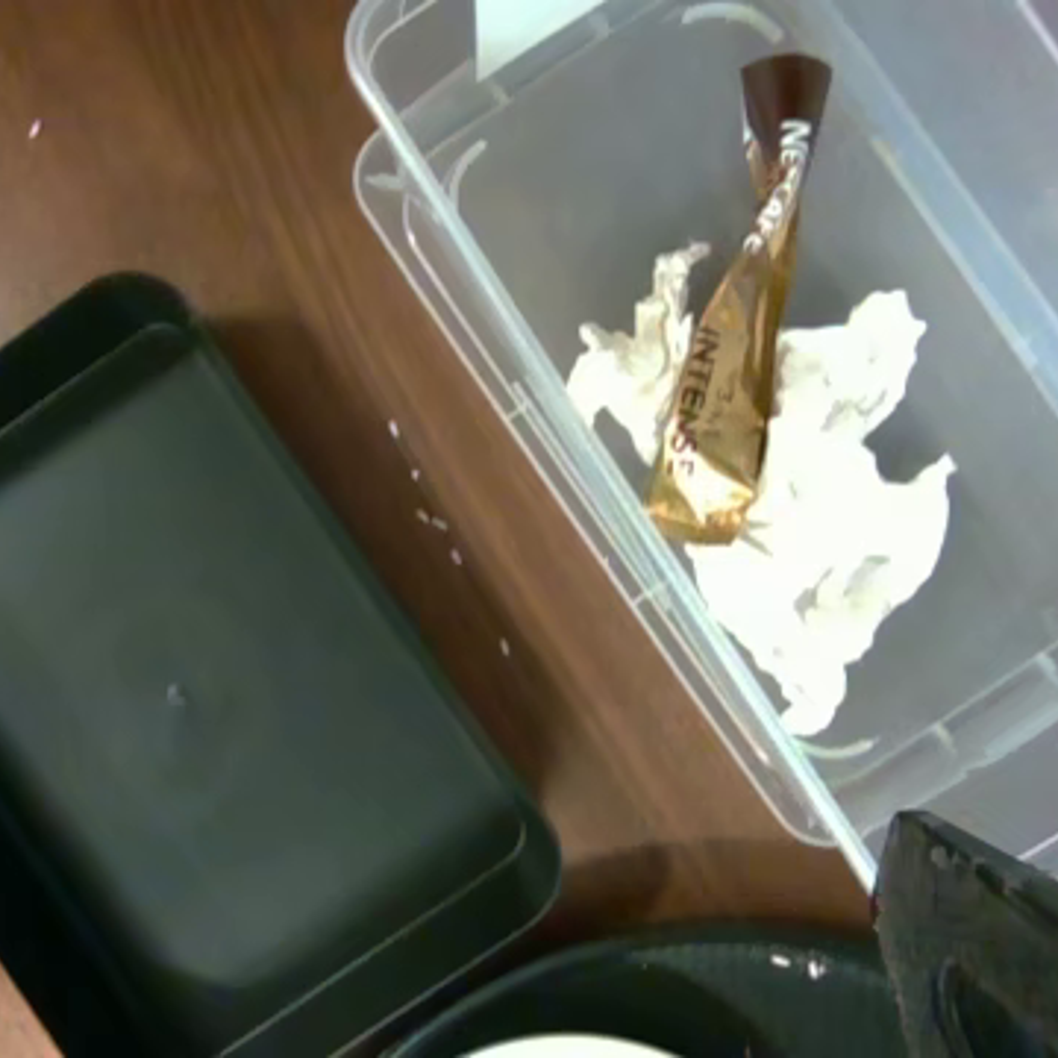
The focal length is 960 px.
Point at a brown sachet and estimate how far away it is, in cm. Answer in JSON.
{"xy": [703, 483], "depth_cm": 33.3}
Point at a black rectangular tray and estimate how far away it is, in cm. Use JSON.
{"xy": [104, 642], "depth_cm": 37.0}
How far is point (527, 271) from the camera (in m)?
0.367
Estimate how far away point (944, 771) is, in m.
0.352
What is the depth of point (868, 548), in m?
0.343
